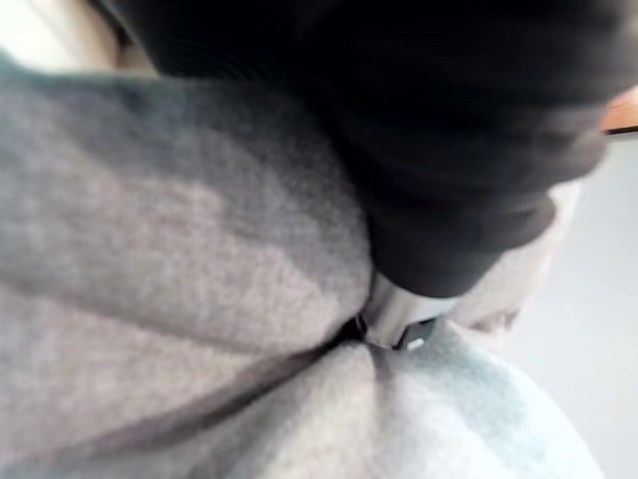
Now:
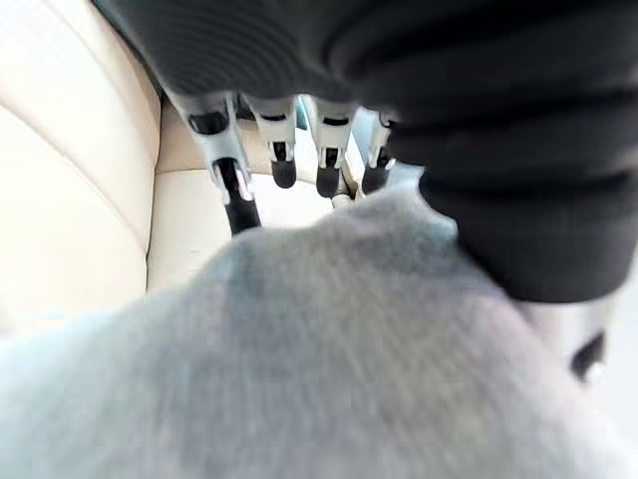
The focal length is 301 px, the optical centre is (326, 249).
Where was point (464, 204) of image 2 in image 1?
on the gripper
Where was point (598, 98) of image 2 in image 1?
on the gripper
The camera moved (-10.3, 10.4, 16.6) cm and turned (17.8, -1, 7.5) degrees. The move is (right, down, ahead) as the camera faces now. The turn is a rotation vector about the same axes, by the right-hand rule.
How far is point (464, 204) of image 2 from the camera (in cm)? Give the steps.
In image 1: it moves with the camera, so can't triangulate
Depth by eye: about 5.0 cm
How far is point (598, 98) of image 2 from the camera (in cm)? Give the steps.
In image 1: it moves with the camera, so can't triangulate
Depth by eye: about 3.4 cm
